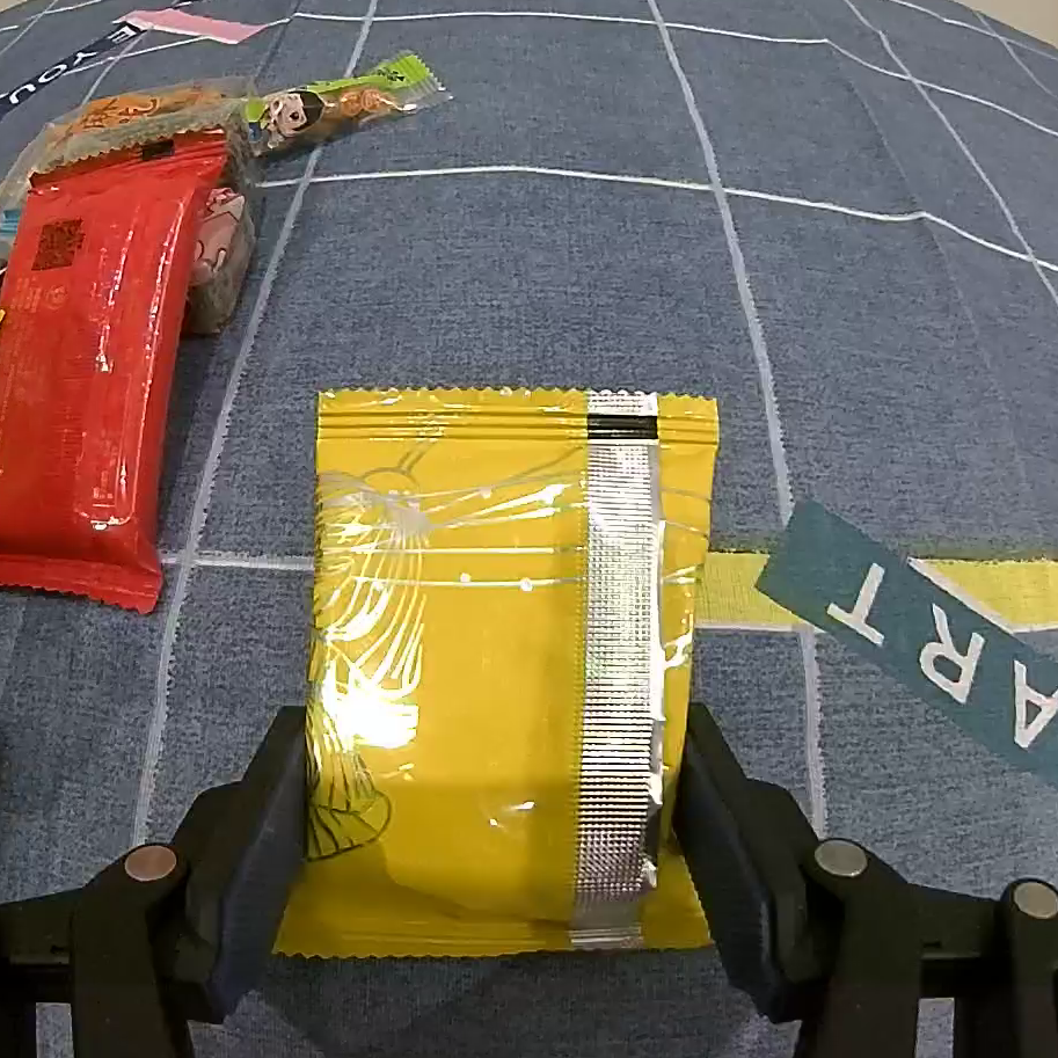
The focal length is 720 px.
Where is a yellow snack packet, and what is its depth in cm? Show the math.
Pixel: (512, 549)
Opposite edges: (310, 670), (689, 677)
Size in pixels = sqrt((689 - 310)**2 + (677 - 670)**2) = 379 px
True size ~ 6.0 cm
Distance = focal length * true size / size in pixels = 720 * 6.0 / 379 = 11.4 cm
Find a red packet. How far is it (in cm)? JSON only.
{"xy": [94, 293], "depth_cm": 13.7}
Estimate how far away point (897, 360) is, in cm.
16.1
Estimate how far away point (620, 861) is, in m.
0.10
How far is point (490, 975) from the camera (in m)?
0.10
